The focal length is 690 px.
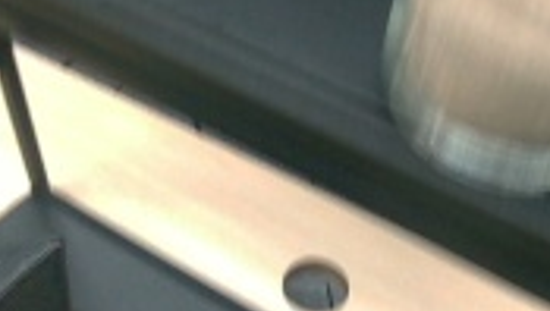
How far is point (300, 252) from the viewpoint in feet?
1.91

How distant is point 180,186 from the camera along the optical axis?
0.62 m

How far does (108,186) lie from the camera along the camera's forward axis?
0.62 m

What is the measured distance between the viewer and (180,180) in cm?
62.9

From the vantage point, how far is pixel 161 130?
67.4 cm

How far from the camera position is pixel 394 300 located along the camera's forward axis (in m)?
0.56

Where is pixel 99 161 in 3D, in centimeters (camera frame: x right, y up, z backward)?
(-15.8, -0.7, -64.0)

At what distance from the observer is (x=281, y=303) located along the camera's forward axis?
547 millimetres

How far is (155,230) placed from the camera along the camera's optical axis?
1.928ft

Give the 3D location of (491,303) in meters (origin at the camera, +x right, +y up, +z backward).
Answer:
(0.185, -0.126, -0.560)

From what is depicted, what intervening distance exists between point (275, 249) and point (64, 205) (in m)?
0.18

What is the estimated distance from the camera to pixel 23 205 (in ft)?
1.90

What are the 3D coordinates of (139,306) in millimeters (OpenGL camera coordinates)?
(-100, -113, -514)
